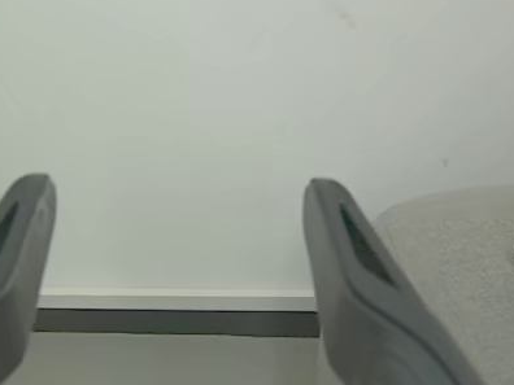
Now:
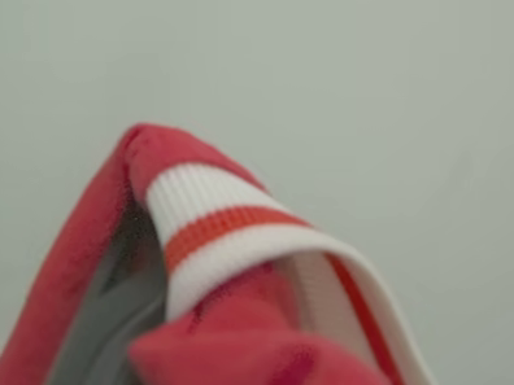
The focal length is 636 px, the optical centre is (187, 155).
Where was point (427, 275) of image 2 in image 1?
[236, 72]
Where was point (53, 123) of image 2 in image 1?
out of view
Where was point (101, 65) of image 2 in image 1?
out of view
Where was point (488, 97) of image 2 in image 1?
out of view
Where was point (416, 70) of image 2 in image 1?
out of view
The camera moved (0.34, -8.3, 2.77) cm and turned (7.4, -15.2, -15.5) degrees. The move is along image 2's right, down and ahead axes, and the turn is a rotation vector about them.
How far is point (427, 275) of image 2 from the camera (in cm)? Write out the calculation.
In image 1: (236, 72)
Lens distortion: small
With the camera's turn undone = (236, 72) rotated by (-7.4, 15.2, 15.5) degrees = (421, 192)
Shift in y = 192 − 275 = -83 px
Pixels from centre = 192 − 155 = 37 px
Depth = (focal length × move down − pixels from centre × move ahead) ÷ shift = (636 × (-8.3) − 37 × 2.77) ÷ (-83) = (-5278.8 − 102.49) ÷ (-83) = -5381.29 ÷ (-83) = 64.8 cm
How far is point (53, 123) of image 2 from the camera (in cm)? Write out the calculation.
In image 1: out of view, so can't triangulate
Estimated depth ≈ 79.6 cm
